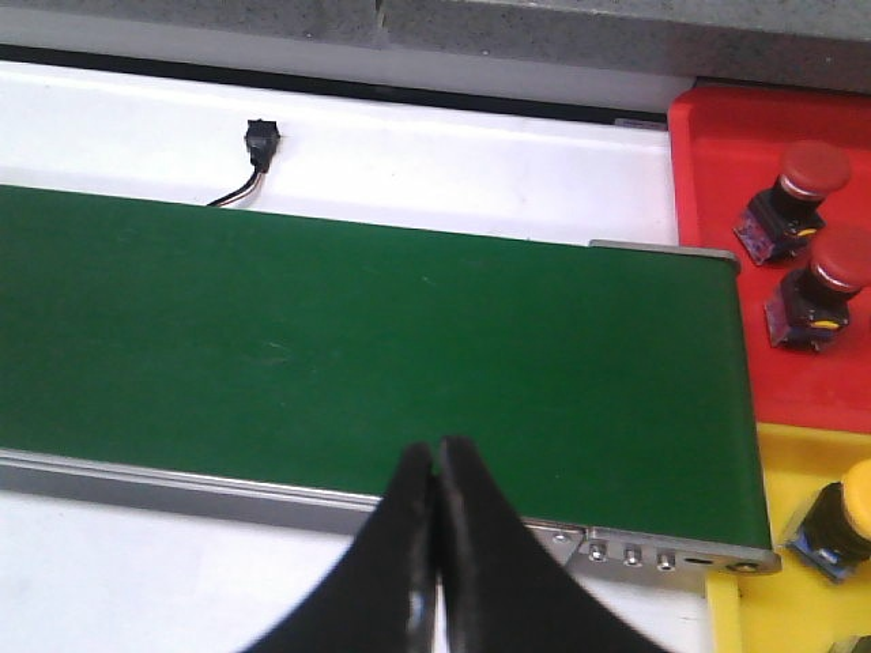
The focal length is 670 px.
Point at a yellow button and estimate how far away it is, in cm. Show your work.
Position in the image: (858, 479)
Endpoints: (856, 465), (856, 529)
Size in the image = 529 - 465 = 64 px
Physical size: about 2.6 cm
Distance = focal length * physical size / size in the image = 670 * 2.6 / 64 = 27.2 cm
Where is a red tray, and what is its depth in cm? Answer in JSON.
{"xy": [730, 132], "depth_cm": 48.4}
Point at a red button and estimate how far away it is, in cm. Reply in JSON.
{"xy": [814, 166], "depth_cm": 37.4}
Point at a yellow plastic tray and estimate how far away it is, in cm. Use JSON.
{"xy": [791, 611], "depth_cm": 32.5}
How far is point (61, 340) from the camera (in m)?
0.326
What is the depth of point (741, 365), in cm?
32.1
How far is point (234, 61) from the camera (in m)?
0.517
